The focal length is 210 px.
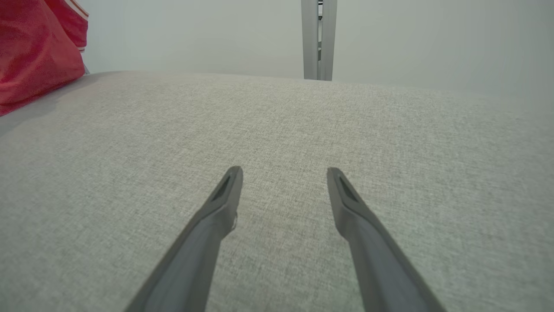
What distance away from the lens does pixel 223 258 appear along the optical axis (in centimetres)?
10.3

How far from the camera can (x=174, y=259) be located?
61mm

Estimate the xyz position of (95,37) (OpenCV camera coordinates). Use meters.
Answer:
(-0.662, -0.434, 0.749)

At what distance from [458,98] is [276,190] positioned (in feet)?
0.683

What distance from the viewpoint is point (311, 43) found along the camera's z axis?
0.518m

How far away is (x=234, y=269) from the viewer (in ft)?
0.325

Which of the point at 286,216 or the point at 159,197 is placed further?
the point at 159,197

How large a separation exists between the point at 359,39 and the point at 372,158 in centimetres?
43.7

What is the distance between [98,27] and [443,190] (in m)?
1.042

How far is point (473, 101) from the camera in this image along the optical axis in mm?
196

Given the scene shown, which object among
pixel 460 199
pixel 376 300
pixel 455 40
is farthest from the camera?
pixel 455 40

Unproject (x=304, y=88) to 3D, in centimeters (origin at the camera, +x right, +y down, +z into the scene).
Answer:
(3.2, -8.0, 25.3)

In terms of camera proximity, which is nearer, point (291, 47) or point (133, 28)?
point (291, 47)

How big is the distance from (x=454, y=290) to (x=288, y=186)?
8.9 cm

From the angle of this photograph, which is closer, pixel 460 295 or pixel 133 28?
pixel 460 295

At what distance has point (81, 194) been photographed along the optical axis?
14.7 centimetres

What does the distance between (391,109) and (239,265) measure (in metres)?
0.179

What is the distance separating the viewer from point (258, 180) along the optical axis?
137 mm

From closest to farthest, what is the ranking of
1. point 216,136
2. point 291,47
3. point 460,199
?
point 460,199 < point 216,136 < point 291,47

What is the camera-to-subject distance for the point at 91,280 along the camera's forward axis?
10.3 centimetres

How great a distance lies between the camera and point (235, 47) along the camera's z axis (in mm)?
589

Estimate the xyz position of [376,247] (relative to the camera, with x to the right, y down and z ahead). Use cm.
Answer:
(3.1, 2.9, 6.6)
